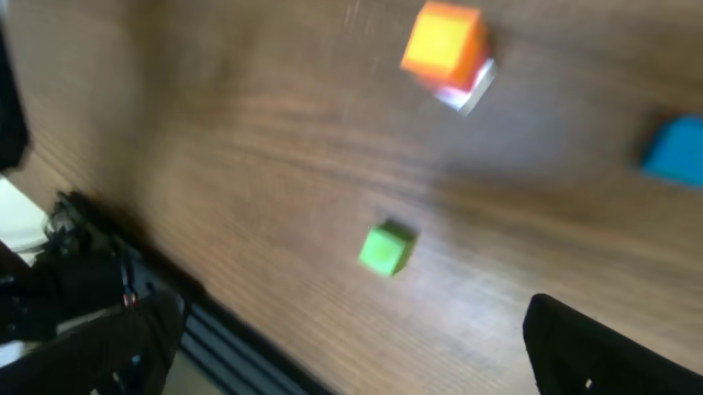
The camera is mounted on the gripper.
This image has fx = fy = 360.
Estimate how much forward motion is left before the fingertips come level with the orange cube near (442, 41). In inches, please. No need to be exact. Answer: about 5 in
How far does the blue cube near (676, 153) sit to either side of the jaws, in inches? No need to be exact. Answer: right: 6 in
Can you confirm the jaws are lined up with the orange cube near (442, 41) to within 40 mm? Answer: no
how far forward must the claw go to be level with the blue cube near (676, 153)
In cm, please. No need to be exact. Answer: about 9 cm
